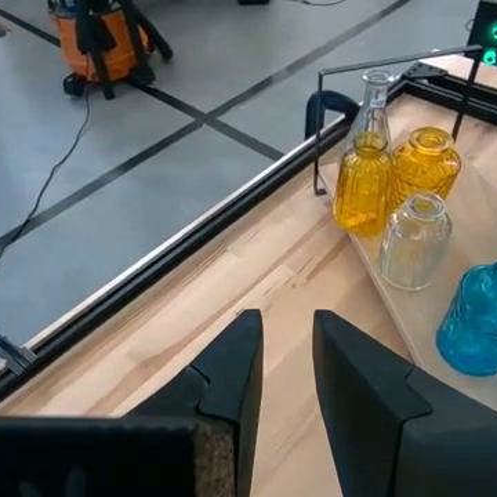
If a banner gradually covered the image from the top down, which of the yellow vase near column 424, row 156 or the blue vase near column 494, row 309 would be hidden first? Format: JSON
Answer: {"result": "the yellow vase"}
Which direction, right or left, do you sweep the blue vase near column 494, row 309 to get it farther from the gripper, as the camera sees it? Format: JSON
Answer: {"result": "right"}
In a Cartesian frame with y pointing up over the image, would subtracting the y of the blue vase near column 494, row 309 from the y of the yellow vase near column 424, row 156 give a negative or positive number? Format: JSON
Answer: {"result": "positive"}
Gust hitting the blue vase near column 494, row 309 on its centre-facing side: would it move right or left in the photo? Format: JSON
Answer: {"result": "right"}
